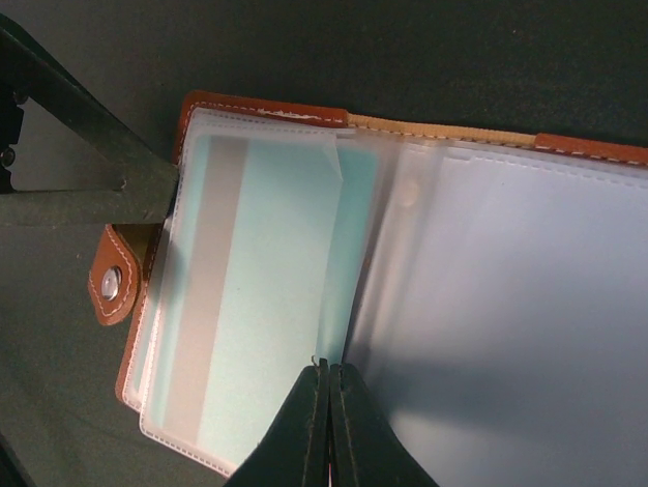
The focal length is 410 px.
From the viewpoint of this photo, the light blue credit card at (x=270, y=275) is 0.103 meters away.
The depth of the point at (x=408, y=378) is 0.089 meters.
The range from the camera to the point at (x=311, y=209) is 0.098 meters.
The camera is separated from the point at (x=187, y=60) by 0.134 meters.
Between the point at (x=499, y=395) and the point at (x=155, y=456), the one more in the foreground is the point at (x=499, y=395).
